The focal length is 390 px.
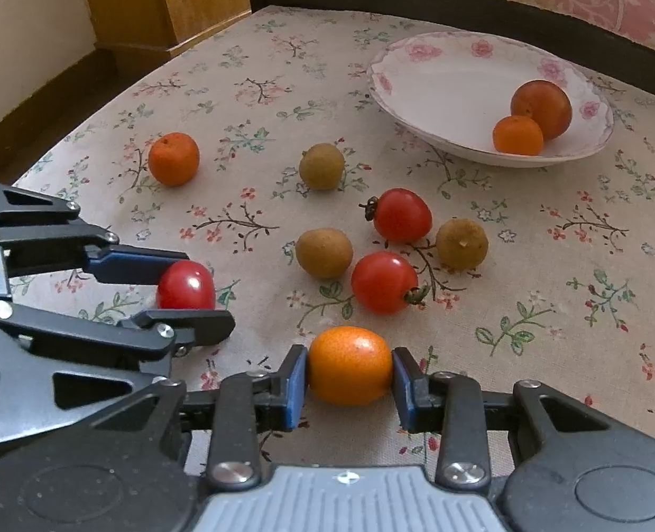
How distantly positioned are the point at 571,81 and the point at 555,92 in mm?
77

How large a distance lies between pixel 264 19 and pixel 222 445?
1.625ft

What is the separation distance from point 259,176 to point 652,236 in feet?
0.853

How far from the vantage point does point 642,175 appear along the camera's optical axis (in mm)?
214

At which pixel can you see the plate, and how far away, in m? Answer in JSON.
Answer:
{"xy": [429, 83], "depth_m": 0.281}

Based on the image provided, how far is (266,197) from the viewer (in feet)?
0.778

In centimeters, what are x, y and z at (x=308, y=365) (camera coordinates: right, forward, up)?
(-0.7, 13.4, -3.5)

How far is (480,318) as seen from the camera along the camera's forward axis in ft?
0.578

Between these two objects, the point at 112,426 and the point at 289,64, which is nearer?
the point at 112,426

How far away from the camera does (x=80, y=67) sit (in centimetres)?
91.1

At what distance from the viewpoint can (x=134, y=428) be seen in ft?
0.249

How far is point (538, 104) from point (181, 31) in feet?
2.669

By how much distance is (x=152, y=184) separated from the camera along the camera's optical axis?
0.841 ft

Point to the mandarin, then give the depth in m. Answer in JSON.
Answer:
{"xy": [173, 158], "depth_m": 0.233}

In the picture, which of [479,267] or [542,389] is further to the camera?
[479,267]

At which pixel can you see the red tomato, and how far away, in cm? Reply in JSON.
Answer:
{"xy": [185, 286], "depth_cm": 17.0}

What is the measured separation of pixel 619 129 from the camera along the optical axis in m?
0.247

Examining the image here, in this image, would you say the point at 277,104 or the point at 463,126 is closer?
the point at 463,126

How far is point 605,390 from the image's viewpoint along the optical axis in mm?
143

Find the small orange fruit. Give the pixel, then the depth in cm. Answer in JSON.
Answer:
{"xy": [350, 365], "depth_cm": 12.8}

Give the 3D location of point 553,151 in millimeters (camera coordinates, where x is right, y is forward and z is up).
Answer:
(145, 217, 74)
